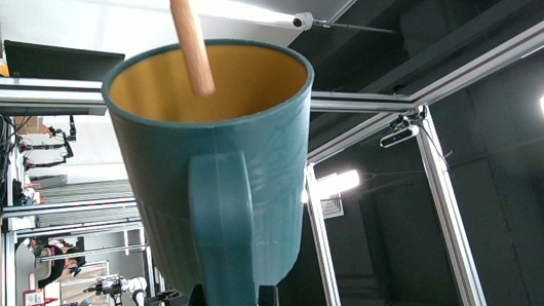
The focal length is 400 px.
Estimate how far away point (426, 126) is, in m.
1.055
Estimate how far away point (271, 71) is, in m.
0.179
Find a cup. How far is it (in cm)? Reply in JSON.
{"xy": [214, 162], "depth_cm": 12.5}
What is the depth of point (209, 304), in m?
0.131
